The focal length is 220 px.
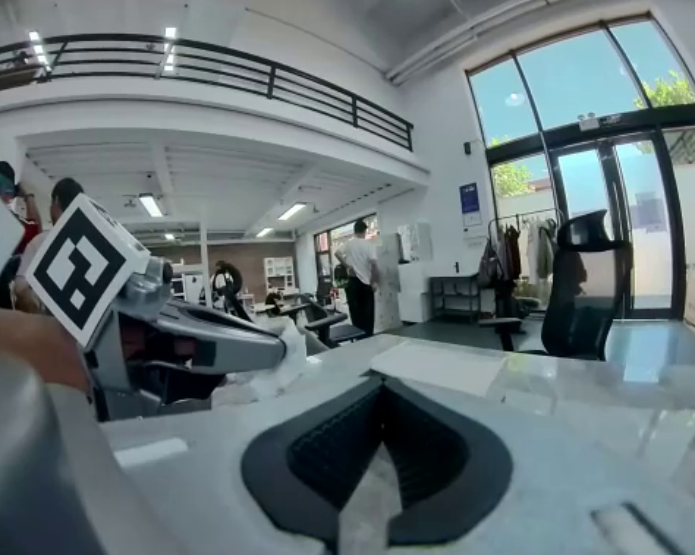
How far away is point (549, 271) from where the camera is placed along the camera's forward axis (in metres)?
1.961

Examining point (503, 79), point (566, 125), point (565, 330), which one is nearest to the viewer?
point (565, 330)

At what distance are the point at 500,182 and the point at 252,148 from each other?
338.2 centimetres

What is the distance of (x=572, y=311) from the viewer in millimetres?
693

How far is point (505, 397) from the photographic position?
12.98 inches

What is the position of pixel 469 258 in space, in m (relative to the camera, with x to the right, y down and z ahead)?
(1.845, -0.289, 3.025)

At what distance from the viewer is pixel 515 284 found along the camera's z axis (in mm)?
2445

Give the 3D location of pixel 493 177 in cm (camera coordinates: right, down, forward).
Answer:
(220.4, -156.5, 277.5)

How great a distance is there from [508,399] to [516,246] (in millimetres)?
2797

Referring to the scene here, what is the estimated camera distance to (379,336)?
0.854 metres

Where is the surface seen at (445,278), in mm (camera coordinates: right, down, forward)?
(1539, 28, 3292)

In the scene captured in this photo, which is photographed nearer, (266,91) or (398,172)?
(266,91)

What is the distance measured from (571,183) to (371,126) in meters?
3.118

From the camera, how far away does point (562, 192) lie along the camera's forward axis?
2.011 m

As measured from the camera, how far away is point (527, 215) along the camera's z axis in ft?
7.579

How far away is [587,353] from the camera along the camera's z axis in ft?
1.815

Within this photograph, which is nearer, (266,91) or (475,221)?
(266,91)

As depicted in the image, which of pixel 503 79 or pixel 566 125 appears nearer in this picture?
pixel 566 125

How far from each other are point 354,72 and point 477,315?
4513 millimetres

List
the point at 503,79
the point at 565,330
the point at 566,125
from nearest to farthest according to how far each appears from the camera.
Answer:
the point at 565,330 < the point at 566,125 < the point at 503,79

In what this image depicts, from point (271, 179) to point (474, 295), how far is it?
3.689 m

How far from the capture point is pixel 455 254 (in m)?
3.216

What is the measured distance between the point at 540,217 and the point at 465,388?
3162mm
